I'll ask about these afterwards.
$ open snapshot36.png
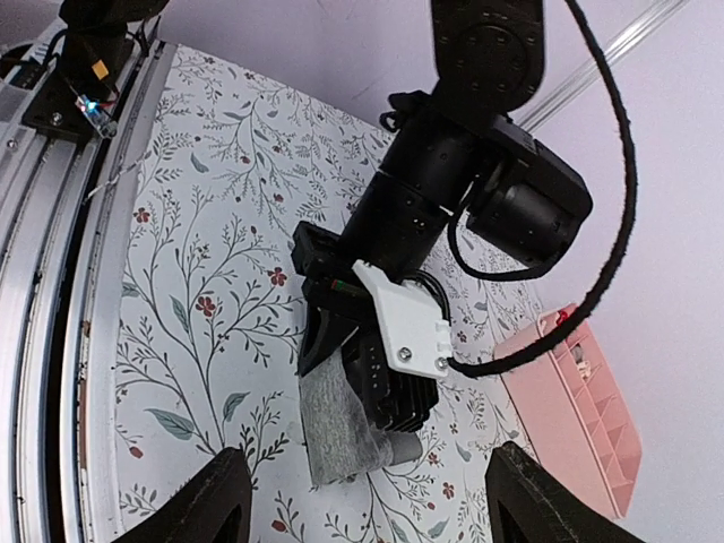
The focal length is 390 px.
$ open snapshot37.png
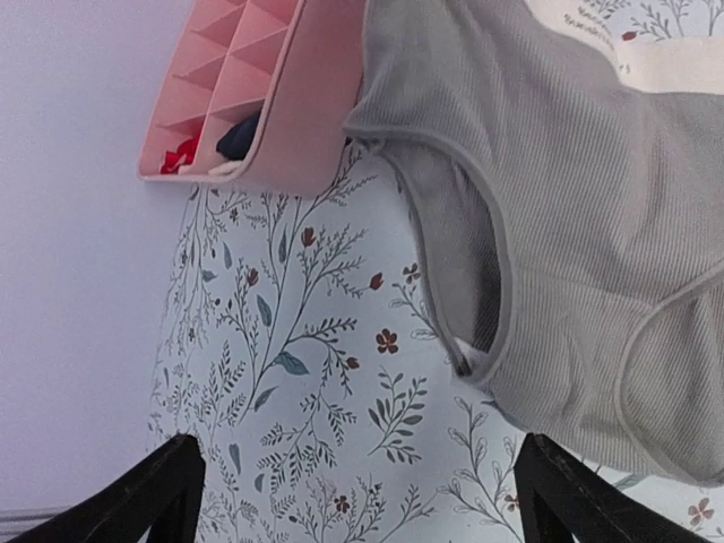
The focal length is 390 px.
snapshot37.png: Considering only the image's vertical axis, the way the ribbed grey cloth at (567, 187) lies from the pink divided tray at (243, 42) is down.
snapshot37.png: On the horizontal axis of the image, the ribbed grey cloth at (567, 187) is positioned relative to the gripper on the right.
